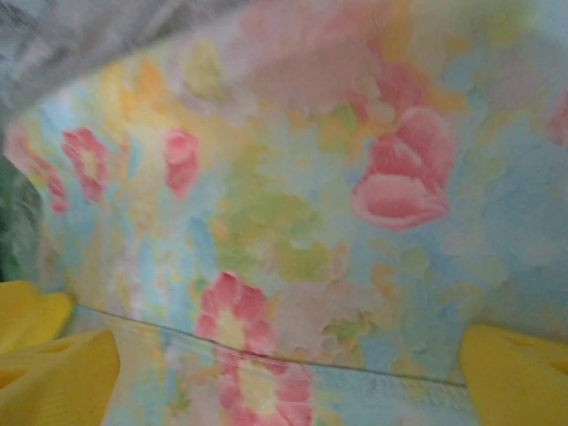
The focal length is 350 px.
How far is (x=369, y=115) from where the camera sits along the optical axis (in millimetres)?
109

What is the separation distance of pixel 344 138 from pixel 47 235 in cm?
28.4

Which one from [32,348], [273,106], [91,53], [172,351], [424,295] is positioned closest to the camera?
[32,348]

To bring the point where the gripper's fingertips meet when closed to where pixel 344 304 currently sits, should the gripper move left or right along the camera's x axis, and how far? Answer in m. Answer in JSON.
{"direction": "right", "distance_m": 0.019}

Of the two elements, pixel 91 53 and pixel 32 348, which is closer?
pixel 32 348

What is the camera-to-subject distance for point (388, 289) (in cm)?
10.8

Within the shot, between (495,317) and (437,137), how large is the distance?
52 millimetres

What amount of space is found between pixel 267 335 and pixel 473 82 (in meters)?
0.110

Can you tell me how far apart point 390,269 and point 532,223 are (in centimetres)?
3.9

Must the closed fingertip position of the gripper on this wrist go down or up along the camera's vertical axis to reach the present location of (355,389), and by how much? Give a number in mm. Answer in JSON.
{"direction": "down", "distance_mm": 23}

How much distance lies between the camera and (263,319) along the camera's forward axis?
0.136 m

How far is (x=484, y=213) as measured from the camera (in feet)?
0.308

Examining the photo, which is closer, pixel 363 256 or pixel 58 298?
pixel 363 256

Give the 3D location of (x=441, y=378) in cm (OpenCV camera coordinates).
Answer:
(4.5, 4.8, 9.9)

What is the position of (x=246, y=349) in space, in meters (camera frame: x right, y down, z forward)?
(-0.016, 0.056, 0.142)

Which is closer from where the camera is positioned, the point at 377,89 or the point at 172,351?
the point at 377,89

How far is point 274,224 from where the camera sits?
13.1 centimetres

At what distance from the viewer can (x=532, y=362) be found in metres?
0.070

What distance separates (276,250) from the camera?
0.429 feet

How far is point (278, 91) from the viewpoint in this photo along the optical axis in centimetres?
12.9

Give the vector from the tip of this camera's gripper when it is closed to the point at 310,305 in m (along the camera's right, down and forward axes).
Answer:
(0.008, -0.003, 0.030)

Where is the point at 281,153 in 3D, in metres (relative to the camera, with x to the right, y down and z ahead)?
(-0.001, -0.023, 0.130)

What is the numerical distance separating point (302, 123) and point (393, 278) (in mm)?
61

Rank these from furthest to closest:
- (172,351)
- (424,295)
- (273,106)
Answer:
(172,351) → (273,106) → (424,295)

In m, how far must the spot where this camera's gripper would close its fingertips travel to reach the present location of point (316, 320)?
0.030

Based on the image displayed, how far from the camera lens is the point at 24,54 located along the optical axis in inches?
12.70
